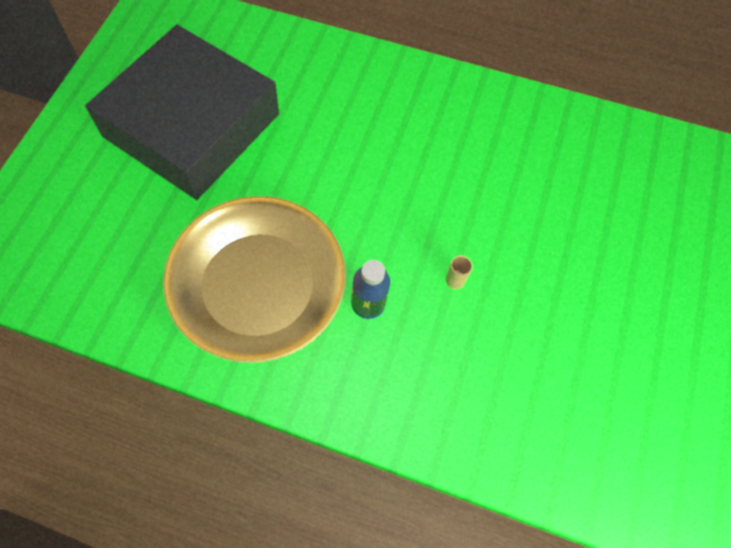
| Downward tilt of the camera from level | 65° |
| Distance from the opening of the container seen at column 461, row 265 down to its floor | 5 cm |
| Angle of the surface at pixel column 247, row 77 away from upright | 90° |
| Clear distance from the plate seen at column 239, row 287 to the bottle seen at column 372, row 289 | 1 cm |
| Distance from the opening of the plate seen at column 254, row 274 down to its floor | 3 cm |
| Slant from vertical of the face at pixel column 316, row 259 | 68° |
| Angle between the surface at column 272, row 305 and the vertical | 90° |
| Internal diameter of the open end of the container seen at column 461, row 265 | 3 cm |
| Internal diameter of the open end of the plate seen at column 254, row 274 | 26 cm |
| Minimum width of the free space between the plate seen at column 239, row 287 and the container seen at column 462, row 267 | 15 cm |
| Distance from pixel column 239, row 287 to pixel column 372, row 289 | 22 cm |
